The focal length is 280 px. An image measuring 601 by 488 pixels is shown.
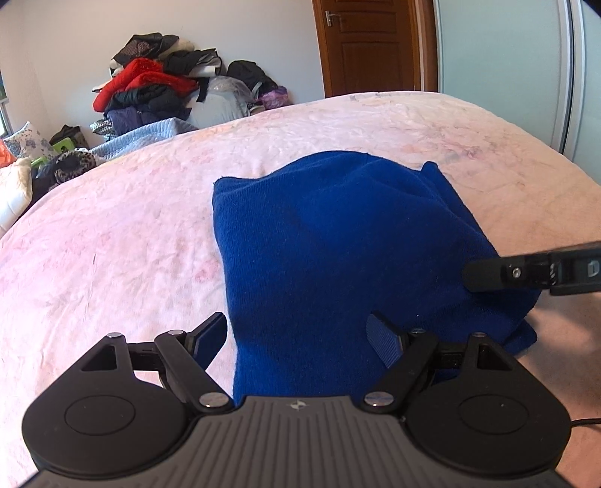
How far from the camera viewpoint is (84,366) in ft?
0.209

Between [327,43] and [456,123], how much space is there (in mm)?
2014

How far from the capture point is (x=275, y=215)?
200 mm

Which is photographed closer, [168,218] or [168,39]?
[168,218]

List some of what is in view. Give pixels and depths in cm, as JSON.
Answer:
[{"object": "bed", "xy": [112, 232], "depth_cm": 32.2}]

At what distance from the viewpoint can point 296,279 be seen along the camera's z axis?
0.159 m

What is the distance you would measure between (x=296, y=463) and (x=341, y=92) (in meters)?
2.546

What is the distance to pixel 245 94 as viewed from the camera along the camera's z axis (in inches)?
68.39

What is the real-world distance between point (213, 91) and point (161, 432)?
6.529 feet

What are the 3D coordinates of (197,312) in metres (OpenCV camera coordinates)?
(-0.079, 0.051, 0.210)

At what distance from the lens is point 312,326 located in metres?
0.135

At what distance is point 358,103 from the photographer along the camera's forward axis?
58.6 centimetres

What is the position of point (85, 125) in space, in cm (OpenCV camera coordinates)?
(-204.4, -118.8, 193.5)

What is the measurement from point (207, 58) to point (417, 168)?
200.4 centimetres

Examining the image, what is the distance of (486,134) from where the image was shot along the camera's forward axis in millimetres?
388

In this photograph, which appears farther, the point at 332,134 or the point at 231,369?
the point at 332,134

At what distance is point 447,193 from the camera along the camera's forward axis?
24.8 cm

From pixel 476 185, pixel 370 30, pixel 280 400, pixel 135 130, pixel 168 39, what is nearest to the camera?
pixel 280 400
